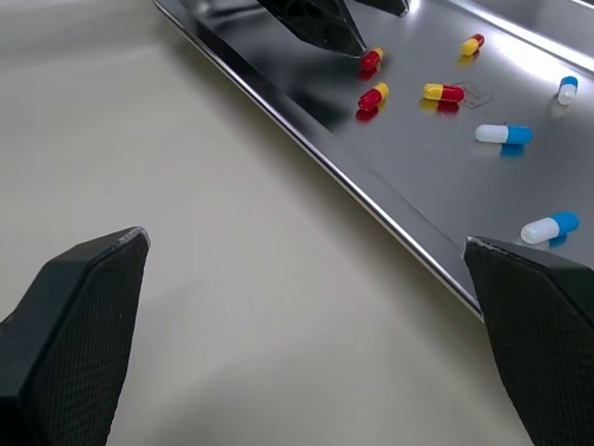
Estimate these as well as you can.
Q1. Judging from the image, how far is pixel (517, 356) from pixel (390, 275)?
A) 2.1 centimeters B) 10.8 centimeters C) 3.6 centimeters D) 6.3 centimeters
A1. D

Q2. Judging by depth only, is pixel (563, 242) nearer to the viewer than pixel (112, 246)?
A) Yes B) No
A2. B

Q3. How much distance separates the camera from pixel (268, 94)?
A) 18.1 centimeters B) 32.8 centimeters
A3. A

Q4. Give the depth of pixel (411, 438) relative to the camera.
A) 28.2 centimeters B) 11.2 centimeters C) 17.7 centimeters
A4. B

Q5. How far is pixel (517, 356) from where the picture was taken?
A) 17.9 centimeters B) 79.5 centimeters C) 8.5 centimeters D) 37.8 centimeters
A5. C

